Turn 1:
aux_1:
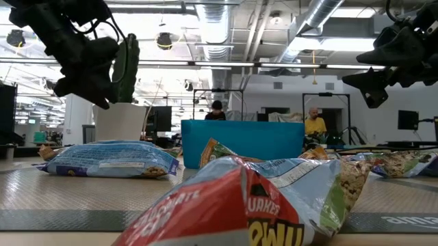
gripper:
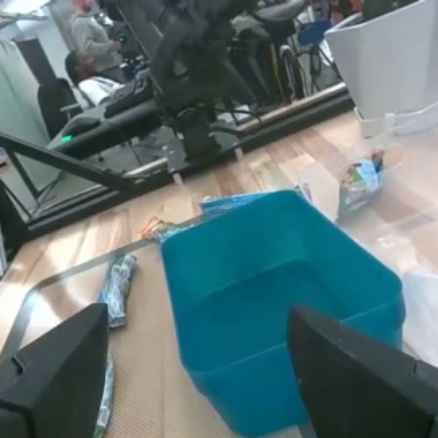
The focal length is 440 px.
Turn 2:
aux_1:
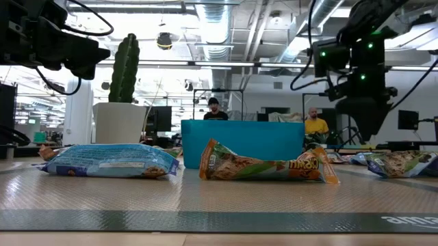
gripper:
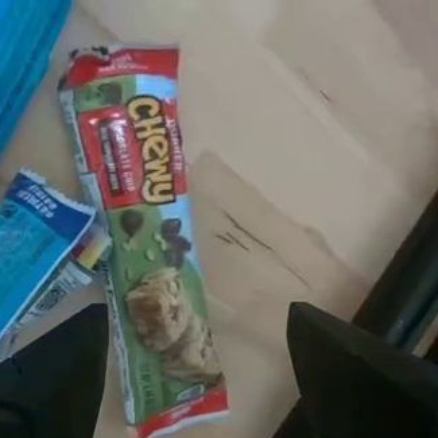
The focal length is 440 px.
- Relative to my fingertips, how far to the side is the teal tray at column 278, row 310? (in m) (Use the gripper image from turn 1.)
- For the teal tray at column 278, row 310: 0.09 metres right.
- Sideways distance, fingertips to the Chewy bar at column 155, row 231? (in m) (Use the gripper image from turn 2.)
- It comes to 0.01 metres left.
